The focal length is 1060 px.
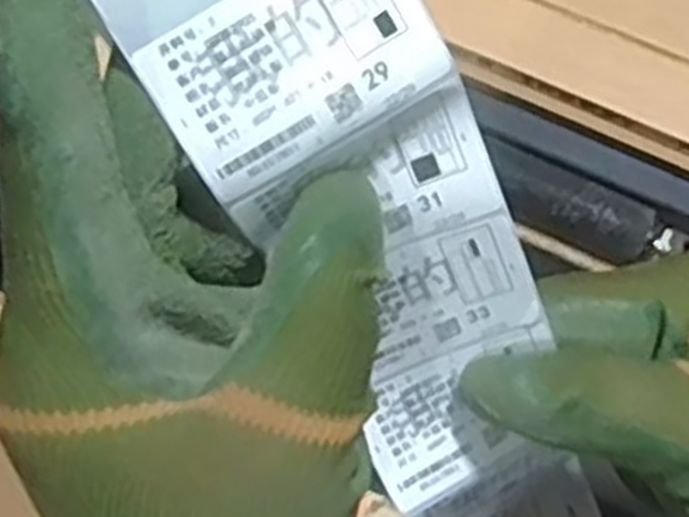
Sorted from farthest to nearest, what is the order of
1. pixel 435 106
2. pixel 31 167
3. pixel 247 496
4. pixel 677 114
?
pixel 677 114 > pixel 435 106 > pixel 247 496 > pixel 31 167

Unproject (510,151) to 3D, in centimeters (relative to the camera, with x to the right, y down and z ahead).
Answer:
(13.8, -9.0, 87.0)

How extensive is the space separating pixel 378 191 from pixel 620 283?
0.086 m

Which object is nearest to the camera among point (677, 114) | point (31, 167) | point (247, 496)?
point (31, 167)

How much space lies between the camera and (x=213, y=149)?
9.02 inches

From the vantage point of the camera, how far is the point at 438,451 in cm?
30.8

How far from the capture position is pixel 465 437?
30.9 cm

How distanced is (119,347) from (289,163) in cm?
5.4

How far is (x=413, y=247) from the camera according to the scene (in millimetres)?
269

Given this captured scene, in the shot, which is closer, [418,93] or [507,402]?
[418,93]

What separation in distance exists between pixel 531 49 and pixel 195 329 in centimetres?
70.8

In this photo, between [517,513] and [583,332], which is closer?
[583,332]

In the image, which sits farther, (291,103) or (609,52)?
(609,52)

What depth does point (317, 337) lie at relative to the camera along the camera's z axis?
23.0cm

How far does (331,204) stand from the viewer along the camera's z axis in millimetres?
245

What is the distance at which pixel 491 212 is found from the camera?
10.31 inches

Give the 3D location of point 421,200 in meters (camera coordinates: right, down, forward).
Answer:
(0.019, -0.014, 0.259)

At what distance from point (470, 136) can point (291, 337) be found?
67 millimetres

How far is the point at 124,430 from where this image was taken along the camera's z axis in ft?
0.718

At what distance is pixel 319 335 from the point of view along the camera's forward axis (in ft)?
0.754

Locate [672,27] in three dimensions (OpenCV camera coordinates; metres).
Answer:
(0.287, -0.202, 0.898)

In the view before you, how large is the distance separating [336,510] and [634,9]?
77.3 centimetres

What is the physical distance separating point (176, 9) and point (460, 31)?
0.704 m
